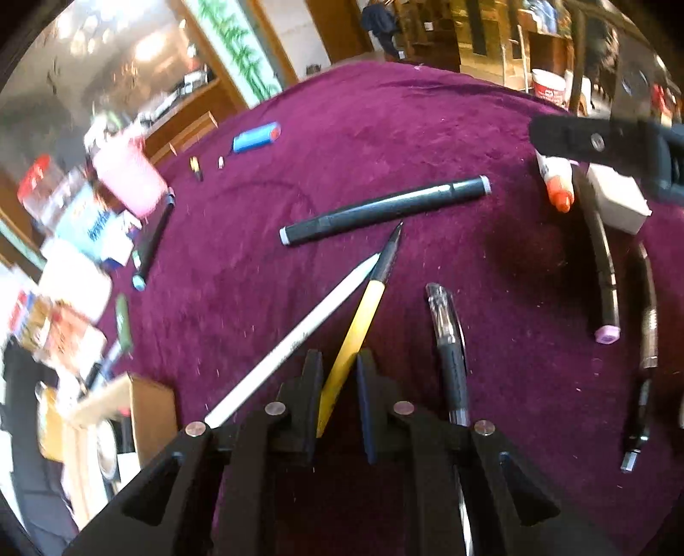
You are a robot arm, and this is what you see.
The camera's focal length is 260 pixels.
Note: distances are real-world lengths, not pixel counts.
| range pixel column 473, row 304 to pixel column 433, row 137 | 172 mm |
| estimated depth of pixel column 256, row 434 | 64 mm |
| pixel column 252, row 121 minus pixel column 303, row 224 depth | 205 mm |
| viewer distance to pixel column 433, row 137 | 206 mm |
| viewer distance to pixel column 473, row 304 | 124 mm |
